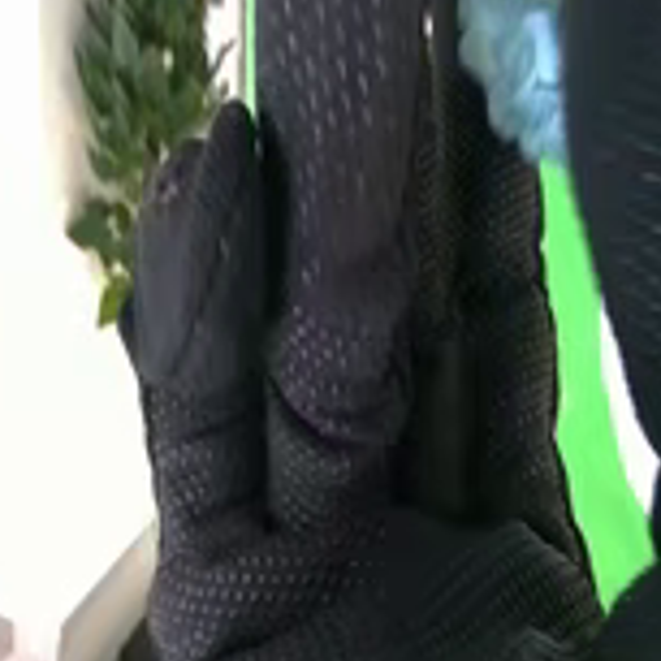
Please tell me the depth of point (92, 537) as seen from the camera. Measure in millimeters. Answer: 2485 millimeters
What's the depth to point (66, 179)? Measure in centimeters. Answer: 199.4 centimeters
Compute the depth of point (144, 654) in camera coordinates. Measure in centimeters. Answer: 273.2 centimeters
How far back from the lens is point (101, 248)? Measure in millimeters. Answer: 2084 millimeters
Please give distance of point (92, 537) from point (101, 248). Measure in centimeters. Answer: 88.5 centimeters
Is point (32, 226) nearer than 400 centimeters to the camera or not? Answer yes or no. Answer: yes
